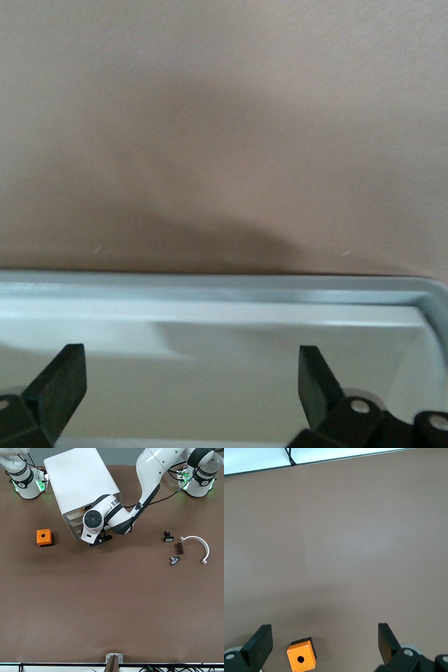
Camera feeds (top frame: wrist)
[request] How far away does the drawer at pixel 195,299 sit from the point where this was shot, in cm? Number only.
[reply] 17.4
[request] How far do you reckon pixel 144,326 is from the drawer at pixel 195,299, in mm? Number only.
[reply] 28
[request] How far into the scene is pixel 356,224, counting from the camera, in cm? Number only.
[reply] 17.0
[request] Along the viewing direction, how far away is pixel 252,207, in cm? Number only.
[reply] 16.8
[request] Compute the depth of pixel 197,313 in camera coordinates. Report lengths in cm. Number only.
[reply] 17.0
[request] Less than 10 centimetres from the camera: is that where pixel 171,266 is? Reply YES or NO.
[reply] NO
